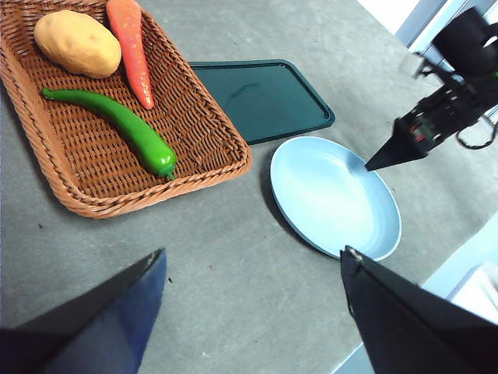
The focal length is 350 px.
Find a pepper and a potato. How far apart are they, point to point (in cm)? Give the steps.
Pepper: pixel (117, 125), depth ≈ 38.0 cm
Potato: pixel (78, 43), depth ≈ 38.8 cm
Difference across the image ≈ 10.2 cm
Depth difference = 38.8 − 38.0 = 0.8 cm
Straight-line distance = √(difference across the image² + depth difference²) = √(10.2² + 0.8²) = 10.2 cm
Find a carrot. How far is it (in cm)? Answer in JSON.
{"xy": [128, 46], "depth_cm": 42.0}
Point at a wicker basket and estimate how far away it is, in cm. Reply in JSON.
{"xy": [85, 169], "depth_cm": 35.4}
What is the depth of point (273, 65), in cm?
63.0
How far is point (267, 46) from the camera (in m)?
0.67
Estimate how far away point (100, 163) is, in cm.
36.4
